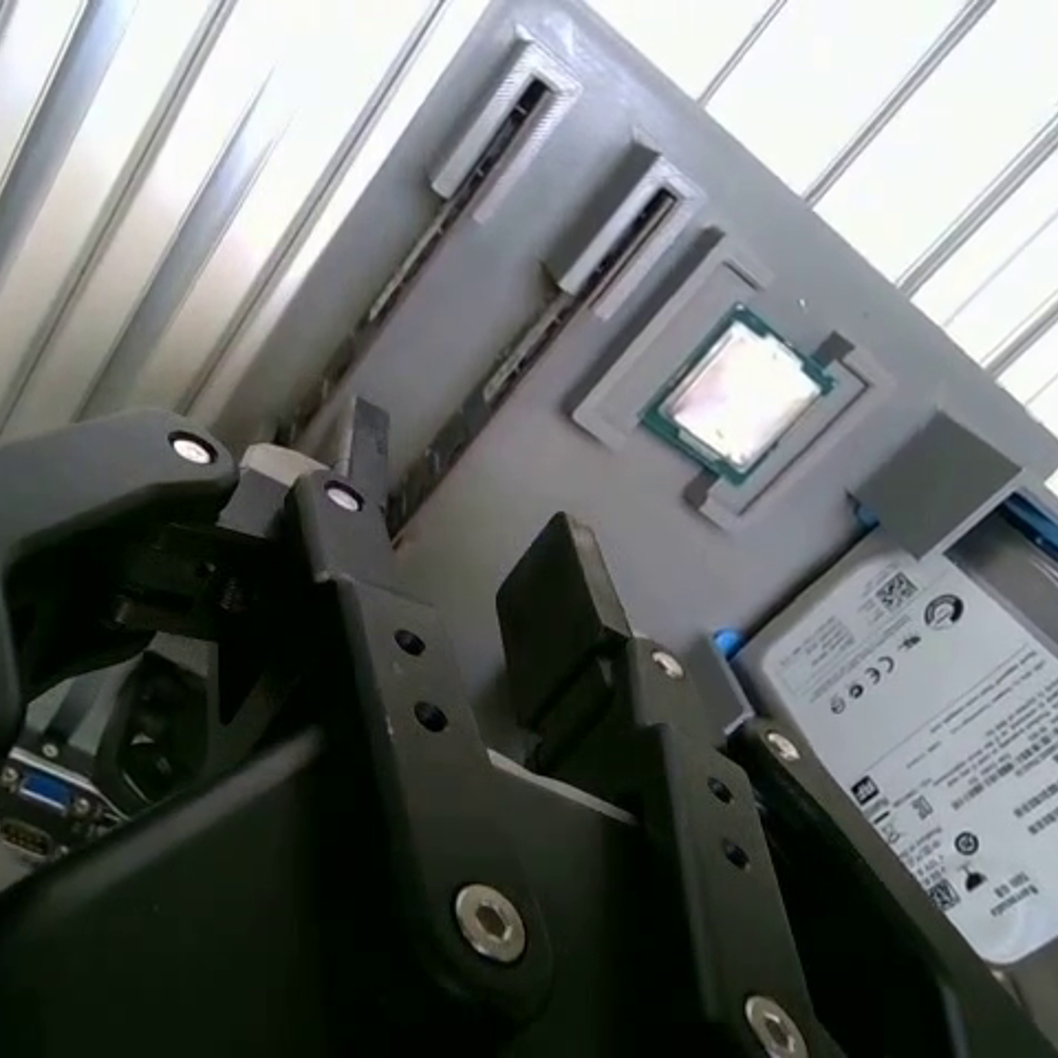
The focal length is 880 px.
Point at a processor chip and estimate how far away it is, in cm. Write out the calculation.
Position in the image: (746, 386)
Opposite edges: (689, 453), (785, 345)
Apparent size = sqrt((785 - 689)^2 + (453 - 345)^2) = 144 px
Actual size ≈ 3.6 cm
Depth = focal length * actual size / apparent size = 880 * 3.6 / 144 = 22.0 cm
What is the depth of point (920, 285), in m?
0.229
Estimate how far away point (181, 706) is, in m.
0.231
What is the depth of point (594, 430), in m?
0.229
